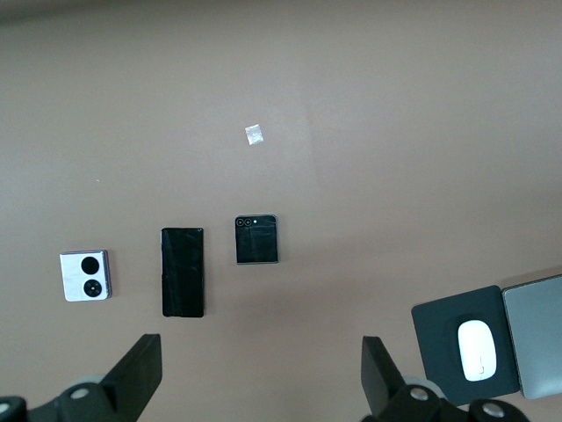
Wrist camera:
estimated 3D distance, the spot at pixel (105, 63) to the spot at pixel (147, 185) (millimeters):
213
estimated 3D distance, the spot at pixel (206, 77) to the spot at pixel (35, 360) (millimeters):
587
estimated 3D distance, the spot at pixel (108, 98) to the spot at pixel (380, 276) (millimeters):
555
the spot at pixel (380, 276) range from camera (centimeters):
60
